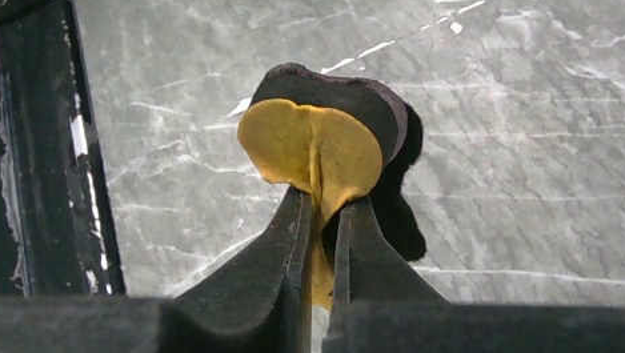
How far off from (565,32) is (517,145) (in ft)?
0.227

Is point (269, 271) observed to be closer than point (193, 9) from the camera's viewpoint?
Yes

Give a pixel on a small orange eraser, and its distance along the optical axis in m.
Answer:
(309,144), 0.124 m

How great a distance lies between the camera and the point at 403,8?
34.5 centimetres

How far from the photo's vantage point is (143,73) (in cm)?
41.1

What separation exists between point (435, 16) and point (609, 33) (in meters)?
0.098

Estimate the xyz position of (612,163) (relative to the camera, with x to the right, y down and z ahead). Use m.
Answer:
(0.156, -0.007, 0.289)

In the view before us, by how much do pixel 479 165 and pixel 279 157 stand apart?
8.32 inches

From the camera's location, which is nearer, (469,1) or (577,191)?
(577,191)

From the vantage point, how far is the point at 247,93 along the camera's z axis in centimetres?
37.7

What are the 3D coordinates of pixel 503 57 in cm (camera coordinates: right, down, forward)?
(10.8, -6.7, 31.8)

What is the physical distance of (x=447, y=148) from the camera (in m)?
0.322

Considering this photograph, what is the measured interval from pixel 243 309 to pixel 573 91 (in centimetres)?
27.8

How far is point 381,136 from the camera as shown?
12.1cm

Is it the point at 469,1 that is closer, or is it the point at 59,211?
the point at 469,1

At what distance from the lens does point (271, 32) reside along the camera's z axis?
37.8 centimetres

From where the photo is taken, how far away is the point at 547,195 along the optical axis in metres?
0.299

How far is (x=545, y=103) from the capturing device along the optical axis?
0.306m
